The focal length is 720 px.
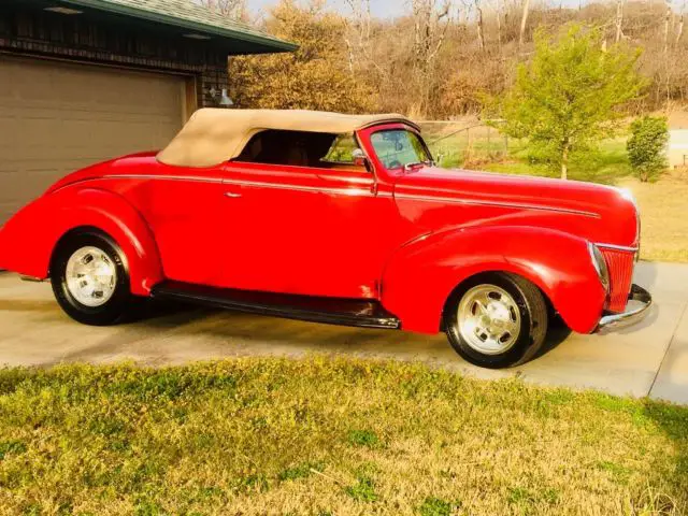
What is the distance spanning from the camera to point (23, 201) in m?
9.76

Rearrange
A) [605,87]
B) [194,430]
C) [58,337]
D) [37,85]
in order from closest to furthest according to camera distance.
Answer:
[194,430]
[58,337]
[37,85]
[605,87]

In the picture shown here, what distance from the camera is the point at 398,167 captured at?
588 centimetres

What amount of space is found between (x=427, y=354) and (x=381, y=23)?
7485 cm

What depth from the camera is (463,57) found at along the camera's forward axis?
61844mm

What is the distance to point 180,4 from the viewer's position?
11.5 meters

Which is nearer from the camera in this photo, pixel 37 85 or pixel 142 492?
pixel 142 492

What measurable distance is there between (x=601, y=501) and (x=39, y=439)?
2878 millimetres

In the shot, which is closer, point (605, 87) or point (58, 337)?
point (58, 337)

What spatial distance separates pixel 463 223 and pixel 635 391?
1672mm

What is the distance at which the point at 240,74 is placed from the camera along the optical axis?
24.7 meters

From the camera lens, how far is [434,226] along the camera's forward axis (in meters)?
5.47

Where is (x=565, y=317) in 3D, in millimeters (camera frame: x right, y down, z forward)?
(1516, 407, 4922)

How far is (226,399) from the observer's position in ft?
14.6

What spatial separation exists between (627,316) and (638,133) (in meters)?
23.3

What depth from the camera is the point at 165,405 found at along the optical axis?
4.36m

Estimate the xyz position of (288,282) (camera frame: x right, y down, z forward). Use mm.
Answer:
(-447, 195, 5824)

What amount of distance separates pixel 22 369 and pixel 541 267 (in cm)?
367

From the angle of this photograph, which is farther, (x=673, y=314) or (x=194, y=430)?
(x=673, y=314)

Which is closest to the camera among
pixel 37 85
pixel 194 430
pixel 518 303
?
pixel 194 430

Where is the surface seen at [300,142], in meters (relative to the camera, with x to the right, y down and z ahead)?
(-0.38, -1.00, 6.23)

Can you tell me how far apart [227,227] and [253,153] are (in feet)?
2.28

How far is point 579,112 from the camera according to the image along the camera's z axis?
841 inches
